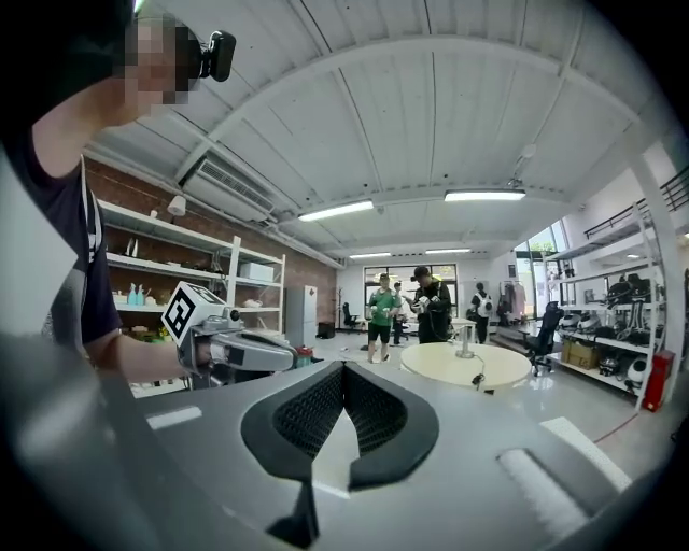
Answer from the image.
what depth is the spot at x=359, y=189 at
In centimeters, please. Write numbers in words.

Two hundred thirty centimetres.

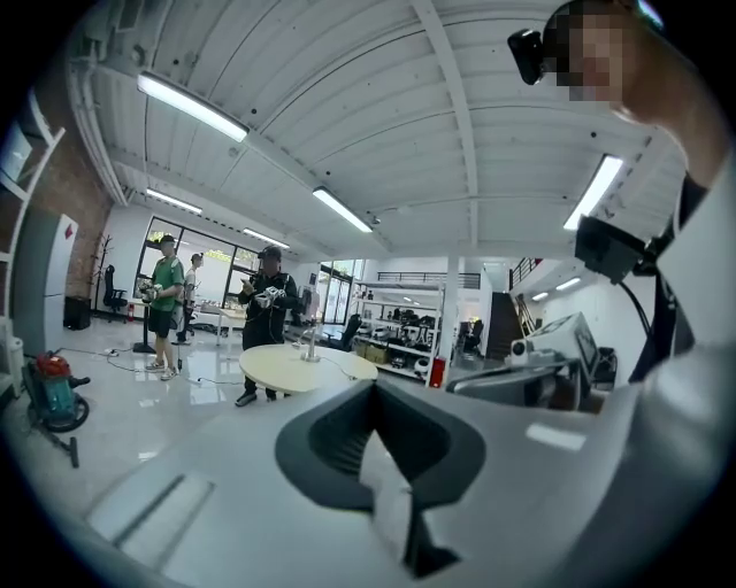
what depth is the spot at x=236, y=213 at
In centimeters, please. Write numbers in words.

Two hundred sixty-four centimetres.

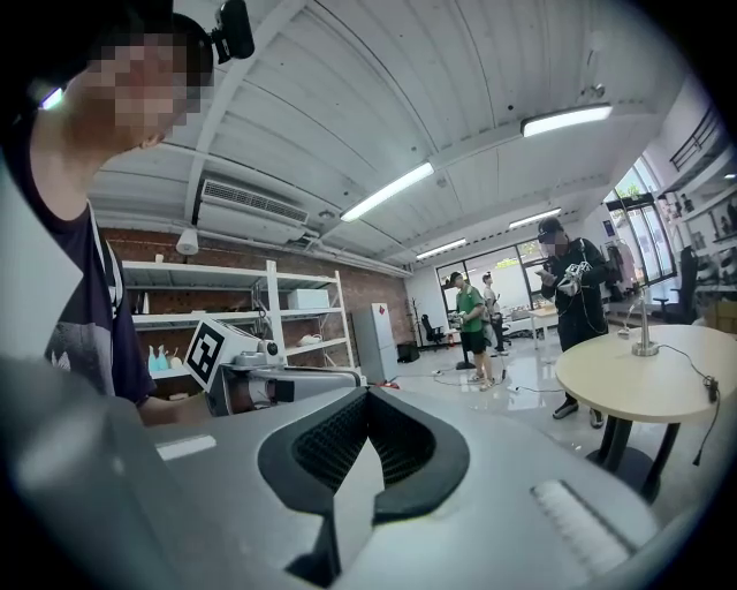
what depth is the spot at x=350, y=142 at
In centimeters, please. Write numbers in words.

One hundred thirty-five centimetres.

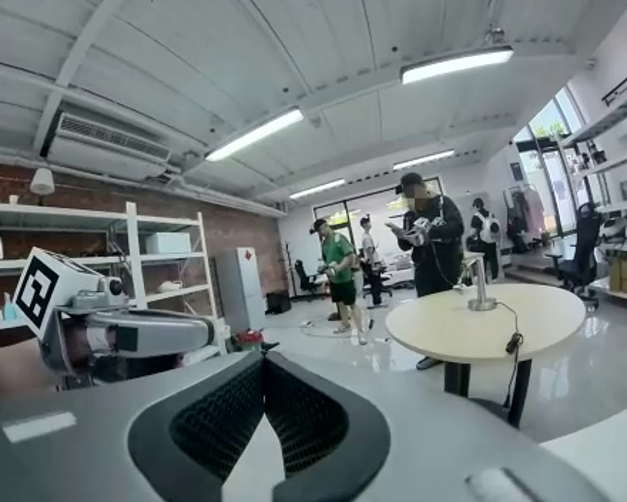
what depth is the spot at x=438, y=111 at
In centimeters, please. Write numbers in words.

Two hundred seventy-five centimetres.

